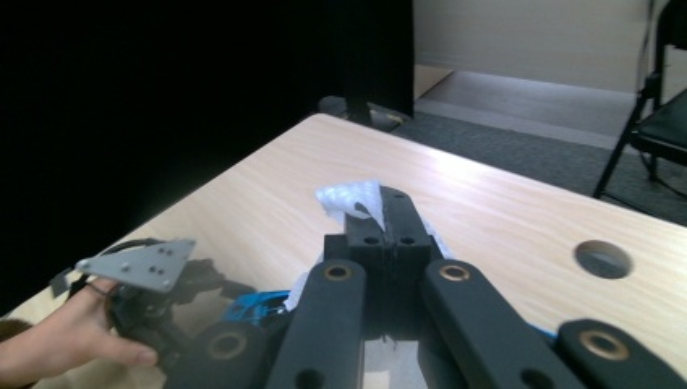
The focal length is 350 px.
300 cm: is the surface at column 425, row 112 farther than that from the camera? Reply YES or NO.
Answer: NO
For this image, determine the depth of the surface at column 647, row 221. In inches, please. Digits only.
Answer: 15.1
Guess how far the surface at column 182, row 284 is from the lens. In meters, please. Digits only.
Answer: 0.364
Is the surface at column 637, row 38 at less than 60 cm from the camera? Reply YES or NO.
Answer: NO
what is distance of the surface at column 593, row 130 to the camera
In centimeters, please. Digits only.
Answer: 148.6
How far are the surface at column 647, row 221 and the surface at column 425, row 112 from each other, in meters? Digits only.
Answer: 1.587
